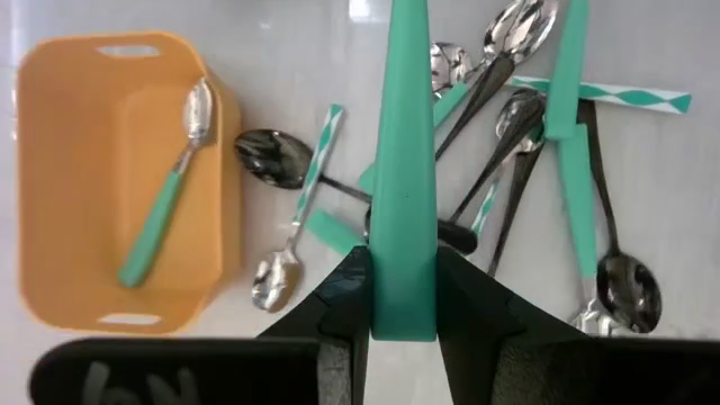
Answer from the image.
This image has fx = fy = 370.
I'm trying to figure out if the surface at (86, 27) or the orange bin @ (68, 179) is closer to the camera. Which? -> The orange bin @ (68, 179)
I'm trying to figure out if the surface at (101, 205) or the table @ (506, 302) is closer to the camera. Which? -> The table @ (506, 302)
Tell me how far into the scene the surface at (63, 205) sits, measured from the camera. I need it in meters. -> 0.281 meters
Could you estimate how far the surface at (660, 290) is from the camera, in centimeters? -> 26.0 centimeters
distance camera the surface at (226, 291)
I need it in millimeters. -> 318 millimeters
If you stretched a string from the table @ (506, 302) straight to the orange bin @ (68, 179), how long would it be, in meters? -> 0.339 meters
